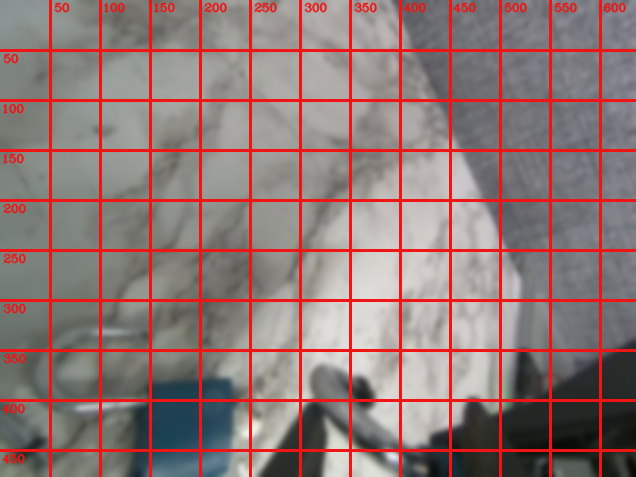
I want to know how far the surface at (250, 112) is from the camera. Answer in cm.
25.2
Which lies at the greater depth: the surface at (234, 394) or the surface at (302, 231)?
surface at (302, 231)
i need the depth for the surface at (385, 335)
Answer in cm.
28.5
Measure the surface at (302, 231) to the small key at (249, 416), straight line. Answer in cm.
11.0
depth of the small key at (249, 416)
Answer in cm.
19.9
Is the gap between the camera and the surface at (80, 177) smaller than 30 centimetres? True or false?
true
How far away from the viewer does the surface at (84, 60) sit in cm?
19.1
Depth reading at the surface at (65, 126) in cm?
17.9
